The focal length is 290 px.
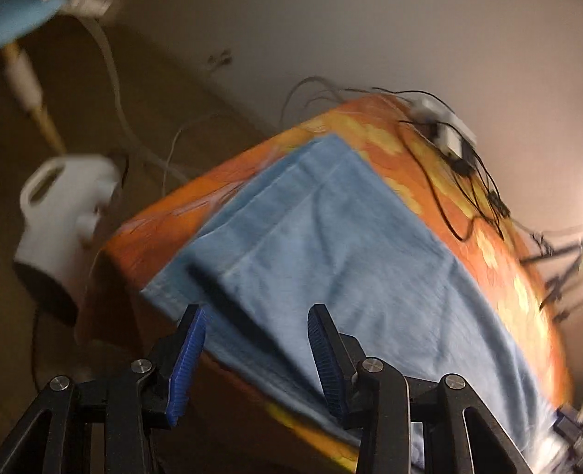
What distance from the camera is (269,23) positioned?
62.0 cm

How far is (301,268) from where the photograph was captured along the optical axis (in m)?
0.207

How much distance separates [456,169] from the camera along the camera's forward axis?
1.607 feet

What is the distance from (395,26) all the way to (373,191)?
48.2 cm

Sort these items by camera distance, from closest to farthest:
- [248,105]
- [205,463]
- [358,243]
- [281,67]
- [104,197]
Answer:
[358,243] < [104,197] < [205,463] < [281,67] < [248,105]

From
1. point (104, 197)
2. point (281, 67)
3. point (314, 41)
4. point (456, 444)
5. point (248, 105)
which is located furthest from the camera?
point (248, 105)

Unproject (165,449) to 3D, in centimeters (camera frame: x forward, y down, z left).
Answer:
(35.5, 36.8, 20.3)

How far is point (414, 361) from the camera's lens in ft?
0.688

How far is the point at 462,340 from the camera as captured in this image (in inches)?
9.94

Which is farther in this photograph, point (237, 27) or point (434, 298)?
point (237, 27)

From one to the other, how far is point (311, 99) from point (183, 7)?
0.589 metres

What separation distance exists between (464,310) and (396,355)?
0.135 m

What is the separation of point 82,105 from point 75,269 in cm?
63.8

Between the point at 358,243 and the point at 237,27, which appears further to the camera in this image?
the point at 237,27

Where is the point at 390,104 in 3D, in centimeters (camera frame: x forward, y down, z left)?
(51.6, -26.8, -20.8)

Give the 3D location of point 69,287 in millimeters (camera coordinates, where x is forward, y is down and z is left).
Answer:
(253, 59, 253)

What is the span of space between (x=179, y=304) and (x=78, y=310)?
0.245m

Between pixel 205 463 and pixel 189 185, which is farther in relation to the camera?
pixel 205 463

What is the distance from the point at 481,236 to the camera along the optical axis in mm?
408

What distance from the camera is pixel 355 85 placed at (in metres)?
0.621

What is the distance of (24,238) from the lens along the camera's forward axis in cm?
21.2

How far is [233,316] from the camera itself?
0.549 feet

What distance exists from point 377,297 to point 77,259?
1.065 feet
